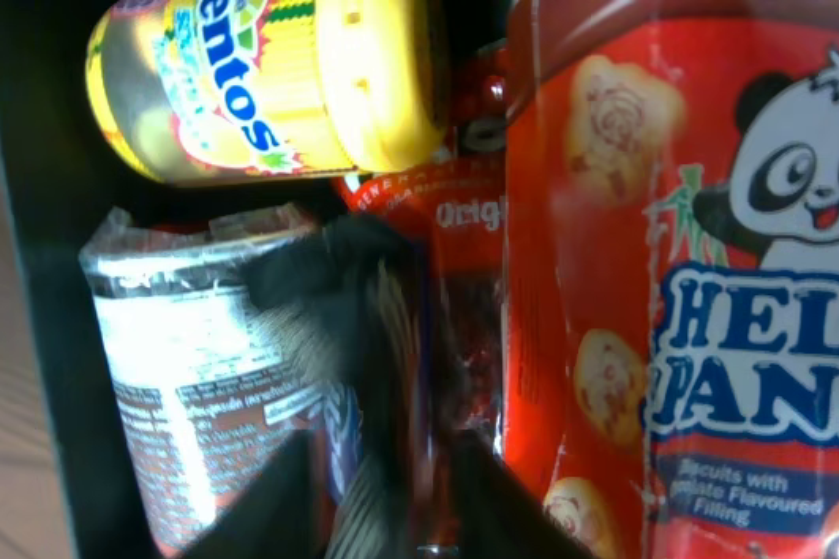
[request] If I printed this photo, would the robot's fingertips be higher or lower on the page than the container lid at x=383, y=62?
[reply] The robot's fingertips are lower in the photo.
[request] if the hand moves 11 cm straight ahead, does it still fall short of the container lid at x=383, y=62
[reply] No
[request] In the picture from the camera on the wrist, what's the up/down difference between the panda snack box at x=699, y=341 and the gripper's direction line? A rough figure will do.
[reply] 3 cm up.
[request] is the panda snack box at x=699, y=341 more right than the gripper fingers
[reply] Yes
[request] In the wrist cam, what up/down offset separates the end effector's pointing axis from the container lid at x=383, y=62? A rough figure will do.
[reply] Should be 7 cm up.
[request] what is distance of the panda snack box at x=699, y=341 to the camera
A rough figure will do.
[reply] About 8 cm.
